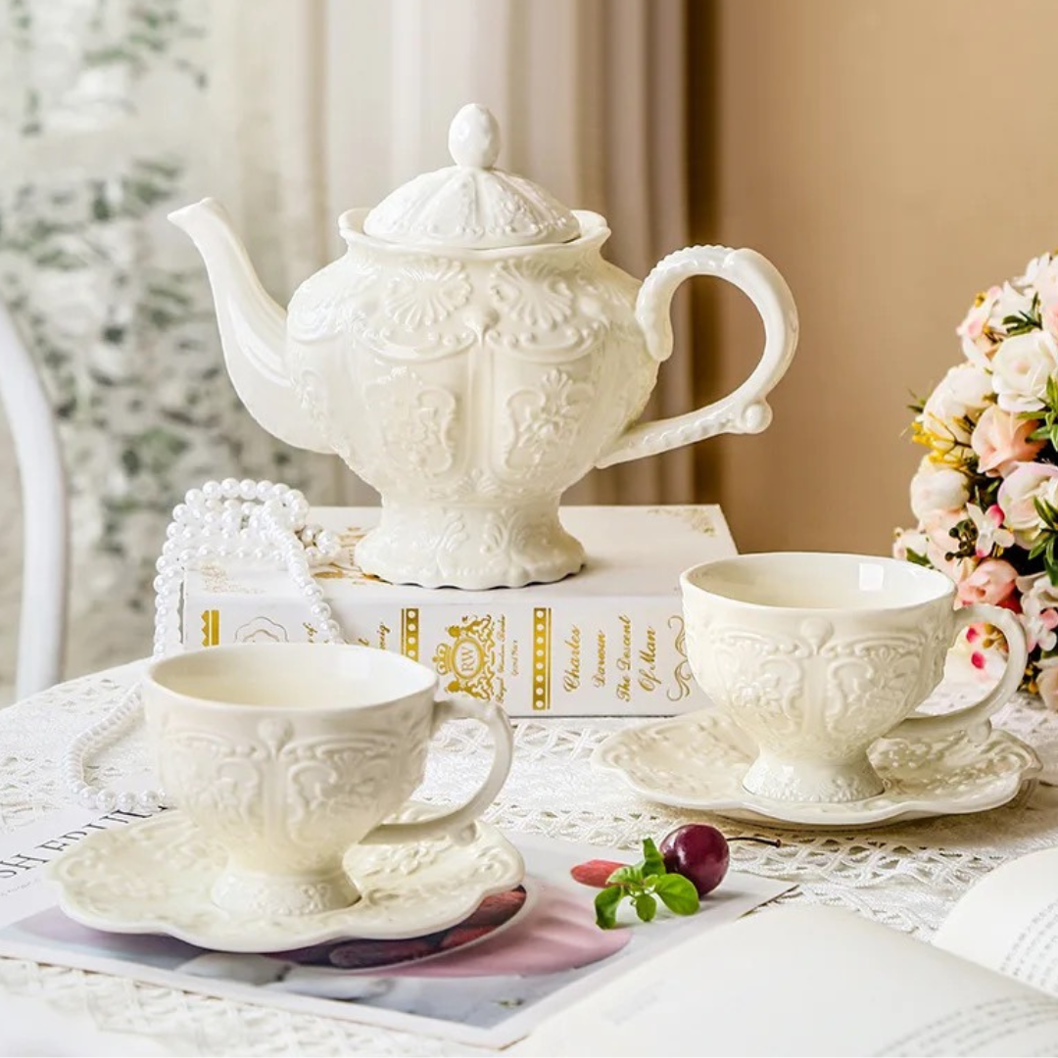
Next: the white teacup at x=303, y=761 or the white ceramic teapot, which is closer to the camera?
The white teacup.
Which object lies further away from the lens, the decorative book at x=501, y=629 or the scalloped saucer at x=188, y=868?
The decorative book.
From the white teacup at x=303, y=761, how far is the scalloped saucer at x=188, y=868?
7.5cm.
How long would a straight line from the decorative book at x=501, y=629 to the white ceramic teapot at x=474, y=361 be?
10.7cm.
